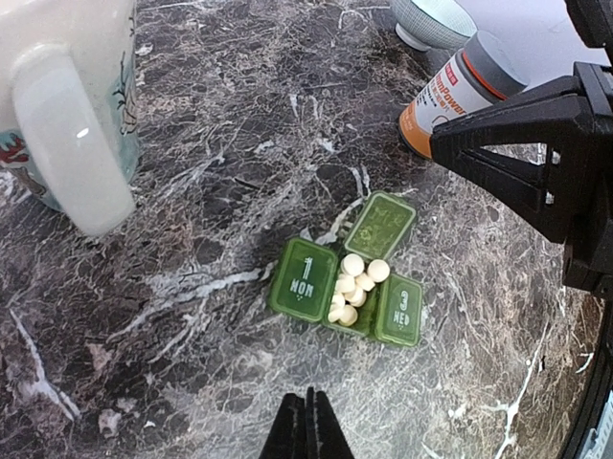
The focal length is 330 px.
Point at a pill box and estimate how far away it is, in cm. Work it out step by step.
Position in the image: (305, 276)
Edges: (294, 315), (316, 244)
Span in the image = √((316 − 294)² + (315 − 244)²) = 74 px
True span ≈ 3.9 cm
Depth = focal length × true span / span in the image = 330 × 3.9 / 74 = 17.4 cm
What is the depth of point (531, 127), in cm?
10.2
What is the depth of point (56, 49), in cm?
6.1
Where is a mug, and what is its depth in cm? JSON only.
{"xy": [69, 141], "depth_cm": 5.9}
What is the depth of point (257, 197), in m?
0.201
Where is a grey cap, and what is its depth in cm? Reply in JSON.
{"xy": [488, 59], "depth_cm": 16.2}
